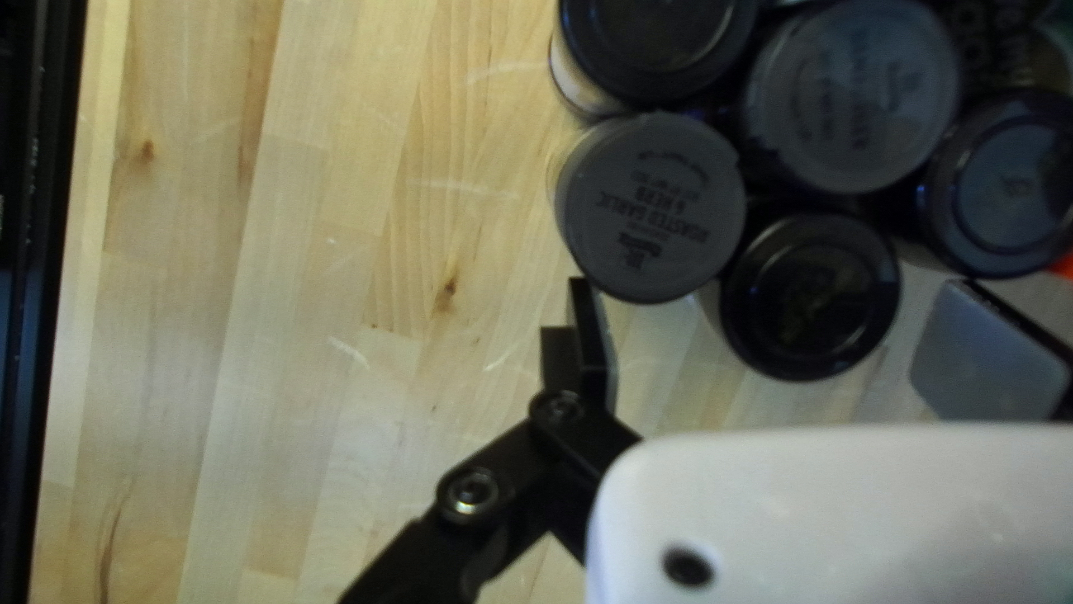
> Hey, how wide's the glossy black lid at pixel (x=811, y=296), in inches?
1.7
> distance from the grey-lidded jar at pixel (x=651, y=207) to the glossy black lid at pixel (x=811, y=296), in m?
0.047
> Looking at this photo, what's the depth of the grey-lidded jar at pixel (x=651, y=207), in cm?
13.2
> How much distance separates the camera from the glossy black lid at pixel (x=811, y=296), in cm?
14.3
